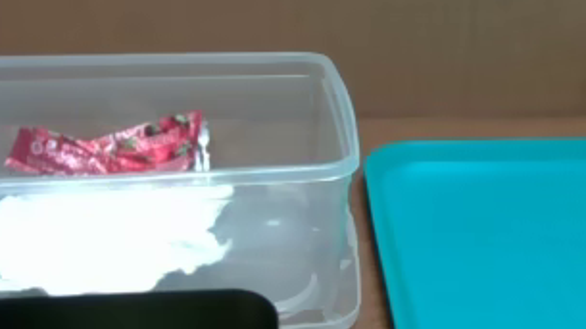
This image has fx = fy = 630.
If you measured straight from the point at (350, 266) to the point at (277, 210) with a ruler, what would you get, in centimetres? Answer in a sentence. I get 8.9 cm.
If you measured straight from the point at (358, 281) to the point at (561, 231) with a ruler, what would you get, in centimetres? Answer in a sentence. I get 17.1 cm.
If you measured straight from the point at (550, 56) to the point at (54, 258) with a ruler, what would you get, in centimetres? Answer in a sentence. I get 49.0 cm.
